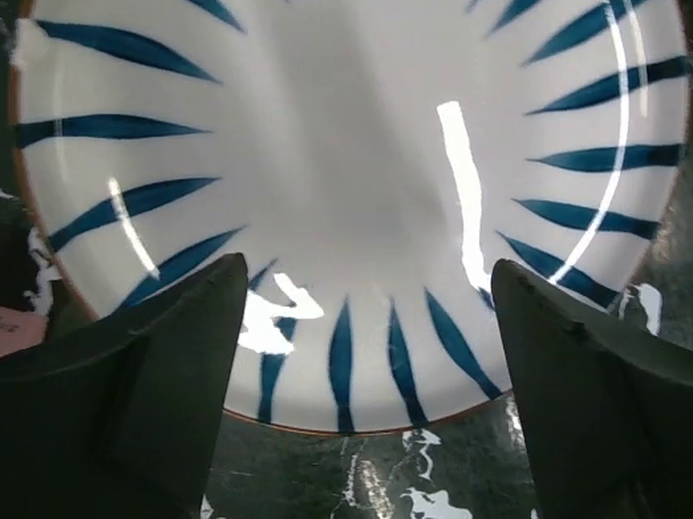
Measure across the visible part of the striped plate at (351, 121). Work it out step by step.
Real span ≈ 20.3 cm
Edges: (20, 157), (683, 157)
Span in pixels = 683 − 20 = 663 px
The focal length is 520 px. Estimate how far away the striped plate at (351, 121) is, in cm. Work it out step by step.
Distance = focal length × real span ÷ span in pixels = 520 × 20.3 ÷ 663 = 15.9 cm
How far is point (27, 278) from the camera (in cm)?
16.9
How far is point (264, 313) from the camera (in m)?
0.177
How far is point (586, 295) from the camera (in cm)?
18.7
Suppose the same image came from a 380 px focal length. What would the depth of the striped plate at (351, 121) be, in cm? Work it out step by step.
Distance = focal length × real span ÷ span in pixels = 380 × 20.3 ÷ 663 = 11.6 cm
